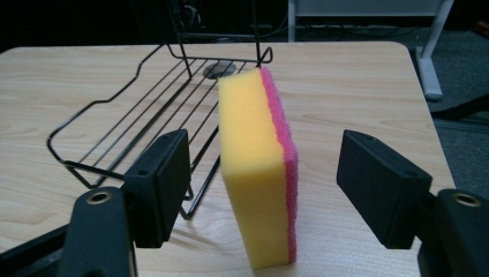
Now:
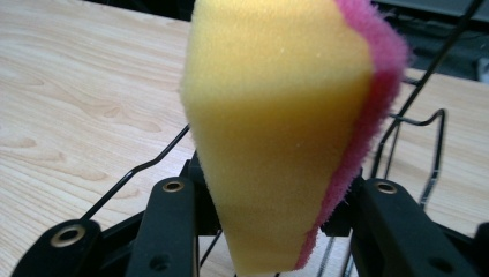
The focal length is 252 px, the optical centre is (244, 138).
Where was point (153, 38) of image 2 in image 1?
[115, 59]
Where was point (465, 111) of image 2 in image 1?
[319, 58]
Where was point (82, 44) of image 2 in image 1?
[63, 71]
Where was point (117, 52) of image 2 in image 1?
[89, 71]
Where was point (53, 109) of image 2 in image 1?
[46, 110]
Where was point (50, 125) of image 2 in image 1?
[45, 118]
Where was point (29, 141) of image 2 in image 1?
[31, 129]
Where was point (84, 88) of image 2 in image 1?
[67, 95]
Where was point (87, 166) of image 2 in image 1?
[72, 133]
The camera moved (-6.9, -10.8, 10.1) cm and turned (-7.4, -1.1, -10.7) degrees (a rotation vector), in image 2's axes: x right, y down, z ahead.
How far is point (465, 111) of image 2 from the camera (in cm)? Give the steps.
Match in image 1: (319, 58)
Lens distortion: small
Without the rotation = (319, 58) rotated by (7.4, 1.1, 10.7) degrees = (345, 37)
Disparity in x = 345 - 465 = -120 px
Pixels from centre = 345 - 244 = 101 px
Depth = (focal length * move right - pixels from centre * move ahead) / disparity = (252 * (-6.9) - 101 * 10.1) / (-120) = (-1738.8 - 1020.1) / (-120) = -2758.9 / (-120) = 23.0 cm
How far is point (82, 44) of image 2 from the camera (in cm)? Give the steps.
Match in image 1: (63, 71)
Lens distortion: small
Without the rotation = (63, 71) rotated by (7.4, 1.1, 10.7) degrees = (80, 2)
Disparity in y = 2 - 44 = -42 px
Pixels from centre = 2 - 138 = -136 px
Depth = (focal length * move down - pixels from centre * move ahead) / disparity = (252 * (-10.8) - (-136) * 10.1) / (-42) = (-2721.6 - (-1373.6)) / (-42) = -1348 / (-42) = 32.1 cm
